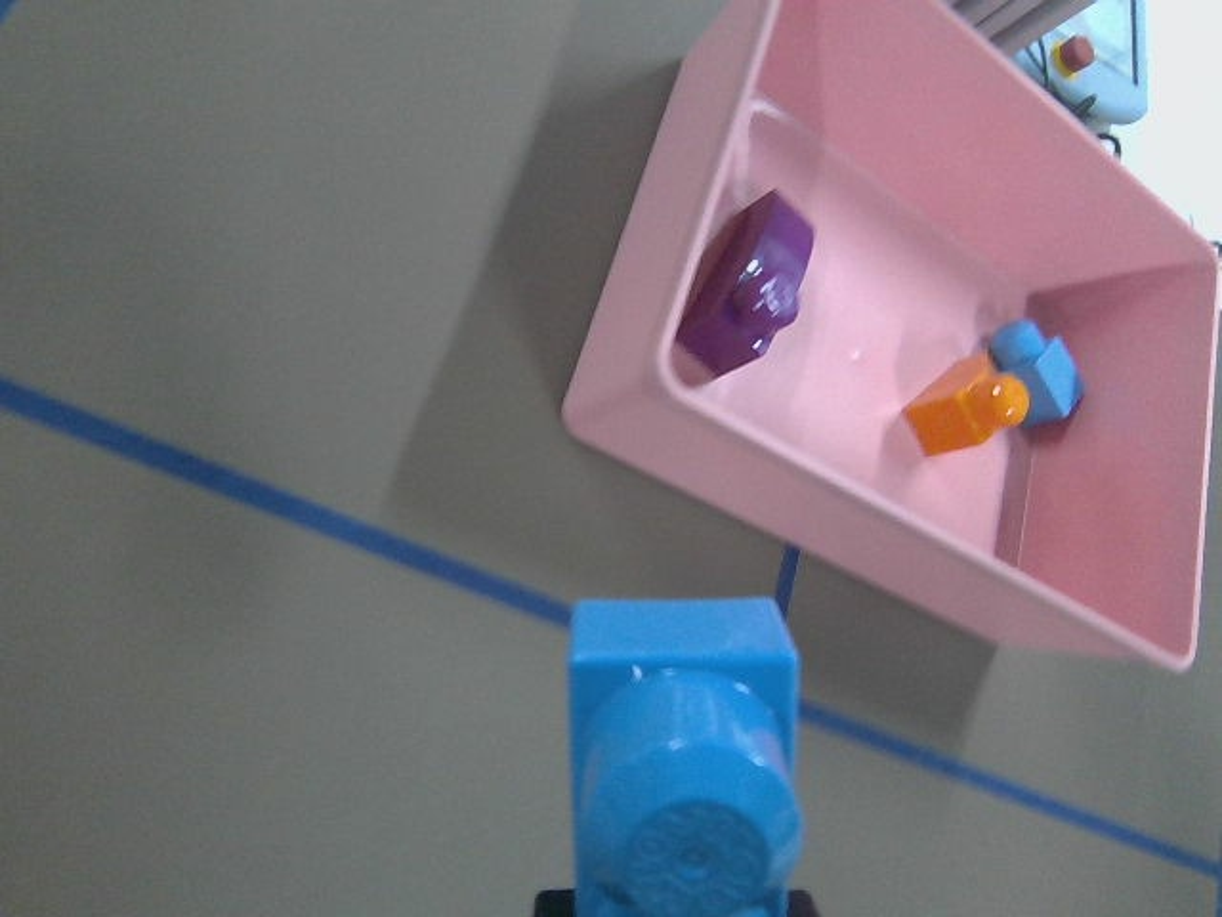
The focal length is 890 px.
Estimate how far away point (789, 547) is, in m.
0.453
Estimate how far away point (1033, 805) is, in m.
0.507
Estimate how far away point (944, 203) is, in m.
0.523
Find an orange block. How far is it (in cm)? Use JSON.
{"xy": [974, 400], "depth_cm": 47.0}
